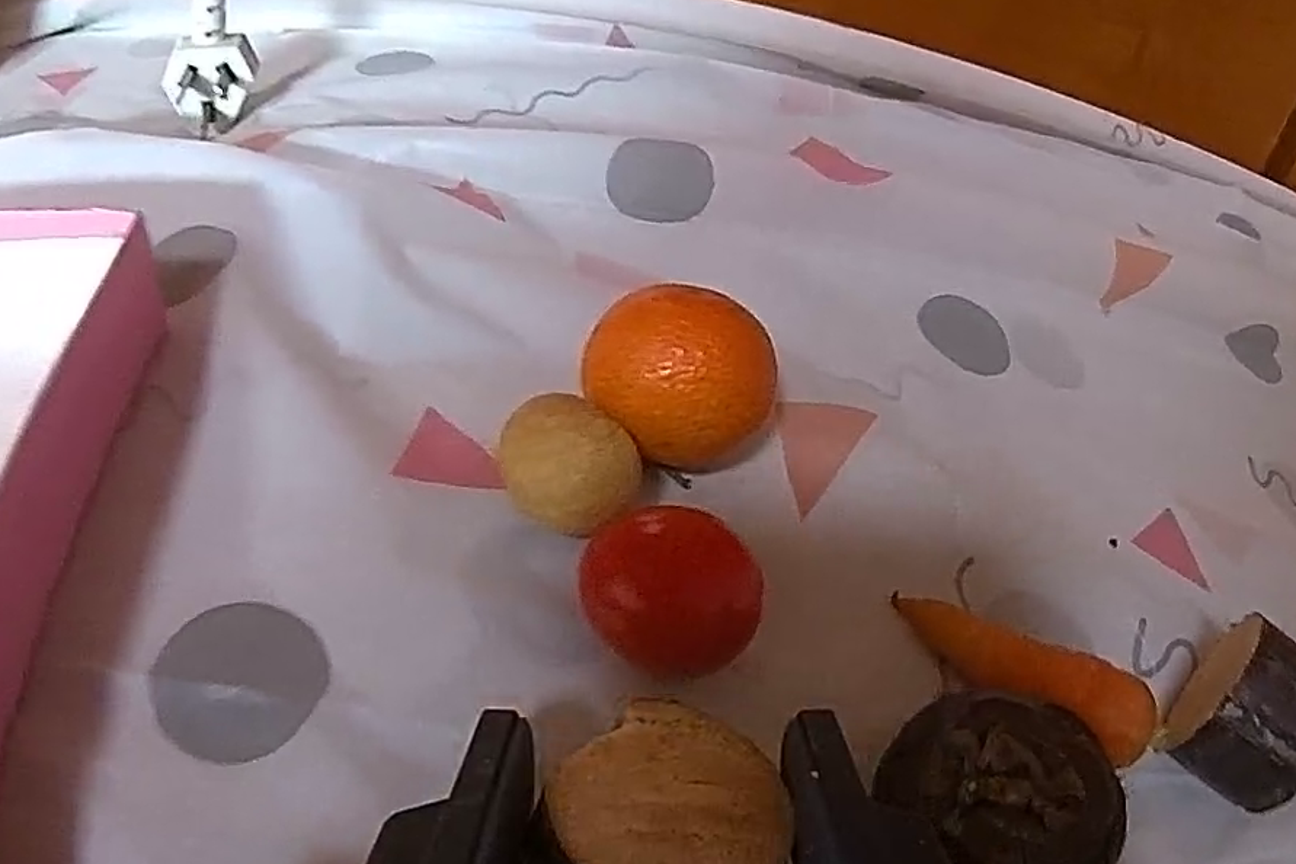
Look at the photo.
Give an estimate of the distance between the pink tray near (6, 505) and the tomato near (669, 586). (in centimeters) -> 10.9 cm
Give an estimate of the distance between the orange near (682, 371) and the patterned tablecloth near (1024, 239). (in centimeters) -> 15.9 cm
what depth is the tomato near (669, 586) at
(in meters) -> 0.141 m
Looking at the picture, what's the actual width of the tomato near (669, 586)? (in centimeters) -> 2.8 cm
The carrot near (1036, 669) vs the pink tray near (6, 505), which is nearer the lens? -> The pink tray
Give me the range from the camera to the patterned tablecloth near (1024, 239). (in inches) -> 10.3 in
